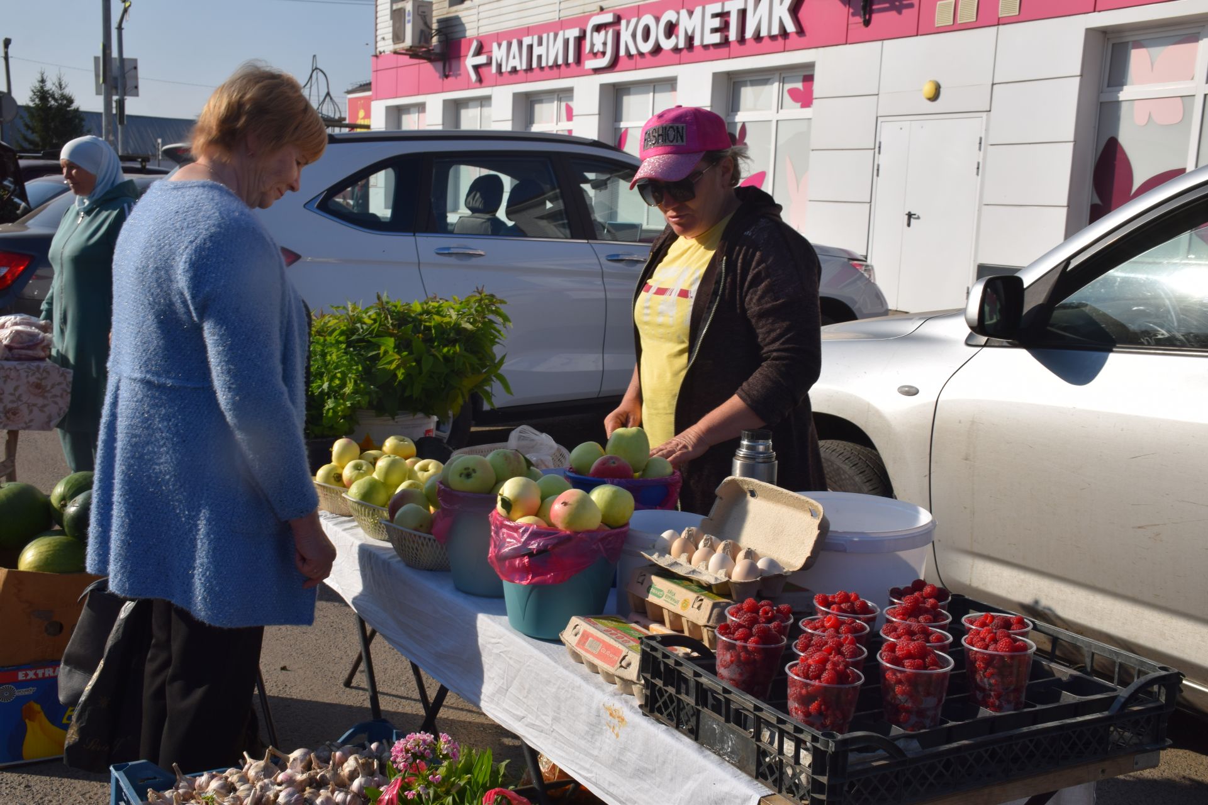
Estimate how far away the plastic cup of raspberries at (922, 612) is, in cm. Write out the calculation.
Endpoints: (885, 609), (951, 618)
Actual span ~ 11.8 cm
Span in pixels = sqrt((951 - 885)**2 + (618 - 609)**2) = 67 px
Focal length ~ 1070 px
Distance from the camera = focal length * actual span / span in pixels = 1070 * 11.8 / 67 = 188.4 cm
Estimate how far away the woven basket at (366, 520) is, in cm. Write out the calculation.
Endpoints: (344, 494), (387, 541)
Actual span ~ 17.0 cm
Span in pixels = sqrt((387 - 344)**2 + (541 - 494)**2) = 64 px
Distance from the camera = focal length * actual span / span in pixels = 1070 * 17.0 / 64 = 284.2 cm
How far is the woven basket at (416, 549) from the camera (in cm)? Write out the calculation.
Endpoints: (383, 522), (449, 570)
Actual span ~ 19.7 cm
Span in pixels = sqrt((449 - 383)**2 + (570 - 522)**2) = 82 px
Distance from the camera = focal length * actual span / span in pixels = 1070 * 19.7 / 82 = 257.1 cm
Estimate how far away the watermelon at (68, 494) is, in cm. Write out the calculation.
Endpoints: (92, 471), (52, 517)
Actual span ~ 21.5 cm
Span in pixels = sqrt((92 - 52)**2 + (517 - 471)**2) = 61 px
Distance from the camera = focal length * actual span / span in pixels = 1070 * 21.5 / 61 = 377.1 cm
